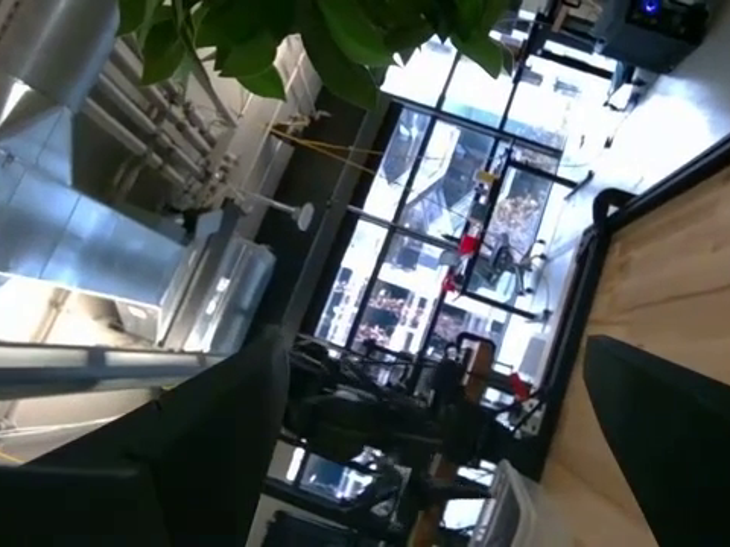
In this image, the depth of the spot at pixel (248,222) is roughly 491.2 cm.
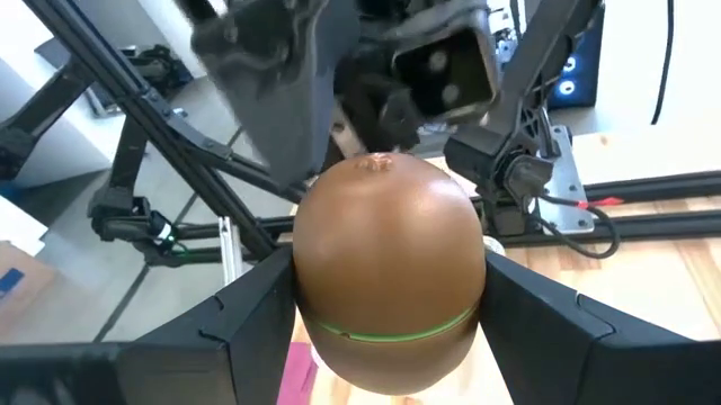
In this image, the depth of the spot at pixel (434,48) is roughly 16.4 cm.
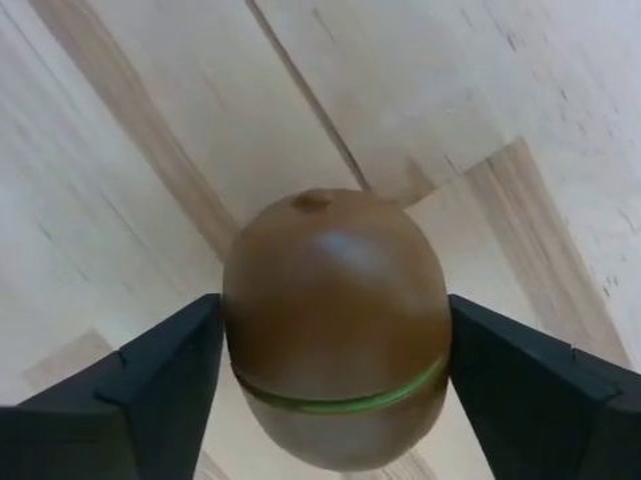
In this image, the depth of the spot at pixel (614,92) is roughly 11.8 cm.
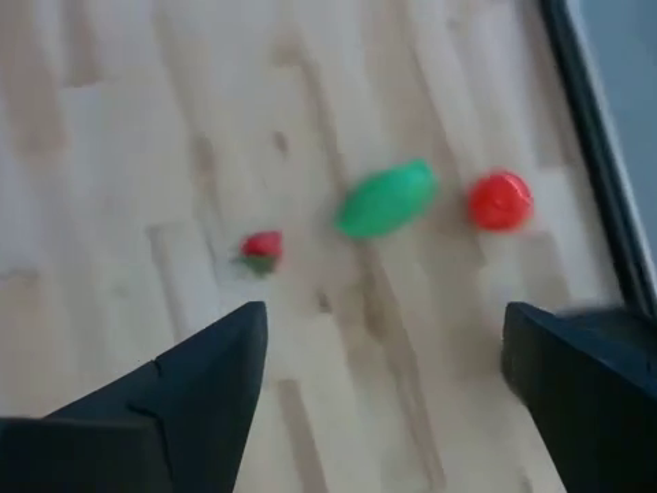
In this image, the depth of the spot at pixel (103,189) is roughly 38.0 cm.
